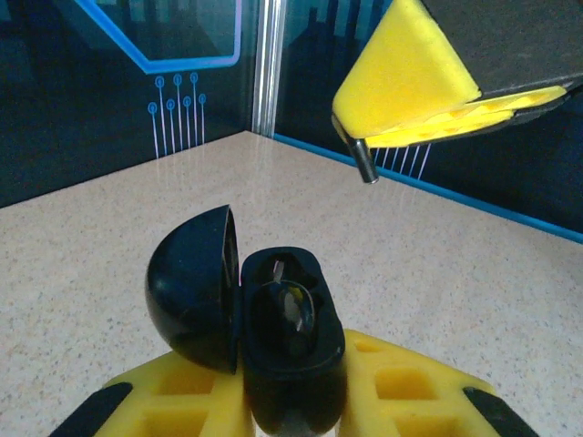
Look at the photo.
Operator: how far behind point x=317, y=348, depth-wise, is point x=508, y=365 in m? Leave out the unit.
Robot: 0.250
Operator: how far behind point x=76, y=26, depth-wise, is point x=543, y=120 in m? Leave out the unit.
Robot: 0.102
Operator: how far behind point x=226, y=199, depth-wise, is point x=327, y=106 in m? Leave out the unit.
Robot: 0.214
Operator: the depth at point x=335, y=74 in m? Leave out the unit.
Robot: 0.694
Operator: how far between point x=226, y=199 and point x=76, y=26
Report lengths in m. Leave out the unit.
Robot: 0.286
